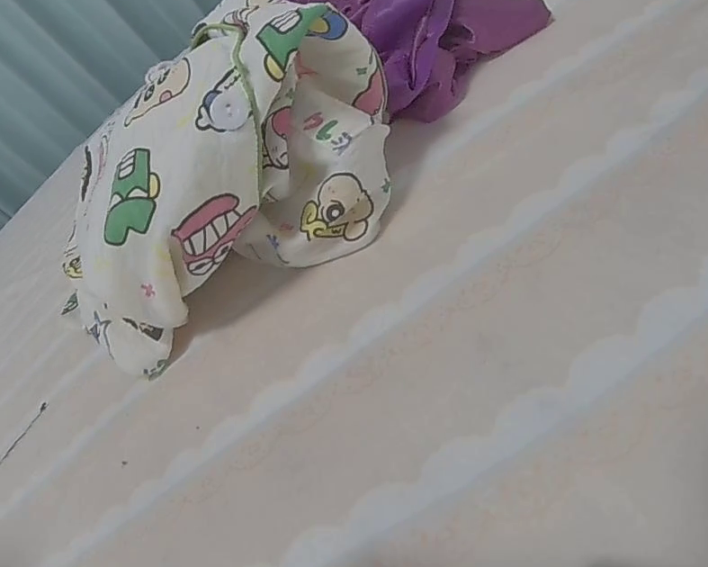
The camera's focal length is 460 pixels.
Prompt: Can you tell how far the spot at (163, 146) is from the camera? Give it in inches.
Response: 8.2 inches

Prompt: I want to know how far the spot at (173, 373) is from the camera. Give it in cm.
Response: 25.4 centimetres

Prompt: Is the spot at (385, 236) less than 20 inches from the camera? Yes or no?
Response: yes

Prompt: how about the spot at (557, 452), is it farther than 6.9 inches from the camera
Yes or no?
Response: no

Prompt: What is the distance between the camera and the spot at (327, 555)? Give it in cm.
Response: 14.0 centimetres

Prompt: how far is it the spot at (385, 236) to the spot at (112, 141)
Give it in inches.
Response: 6.5 inches

